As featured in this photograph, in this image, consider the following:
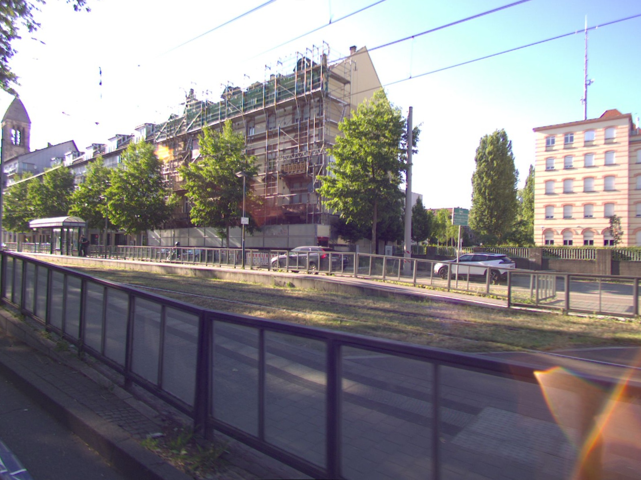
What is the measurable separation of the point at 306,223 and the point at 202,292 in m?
23.9

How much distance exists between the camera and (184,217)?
46388 mm

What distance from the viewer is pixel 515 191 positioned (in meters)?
79.7

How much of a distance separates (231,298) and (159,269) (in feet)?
35.4

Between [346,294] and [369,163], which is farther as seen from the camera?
[369,163]

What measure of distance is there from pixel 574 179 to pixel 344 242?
51.3 metres

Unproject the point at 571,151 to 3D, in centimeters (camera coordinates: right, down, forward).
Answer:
(4033, -1395, 6640)

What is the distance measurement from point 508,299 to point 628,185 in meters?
65.6

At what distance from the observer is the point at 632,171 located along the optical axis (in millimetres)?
62325

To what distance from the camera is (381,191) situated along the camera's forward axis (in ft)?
81.5

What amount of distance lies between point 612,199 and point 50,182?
87.6 meters

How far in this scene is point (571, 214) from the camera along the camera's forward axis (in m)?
66.5

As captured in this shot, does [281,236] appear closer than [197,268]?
No

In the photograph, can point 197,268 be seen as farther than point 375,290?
Yes

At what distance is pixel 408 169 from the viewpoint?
25106mm

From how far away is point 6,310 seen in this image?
642 centimetres

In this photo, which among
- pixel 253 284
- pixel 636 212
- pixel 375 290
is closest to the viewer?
pixel 375 290

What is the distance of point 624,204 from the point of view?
6201 centimetres

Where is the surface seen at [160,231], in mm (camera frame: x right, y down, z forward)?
(-19372, -1040, 47623)

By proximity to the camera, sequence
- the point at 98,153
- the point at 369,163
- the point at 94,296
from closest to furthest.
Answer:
the point at 94,296 < the point at 369,163 < the point at 98,153

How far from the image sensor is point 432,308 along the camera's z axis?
9.69 meters

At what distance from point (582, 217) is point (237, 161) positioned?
5715cm

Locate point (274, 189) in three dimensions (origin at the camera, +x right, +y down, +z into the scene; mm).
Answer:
(-4476, -4777, 38493)
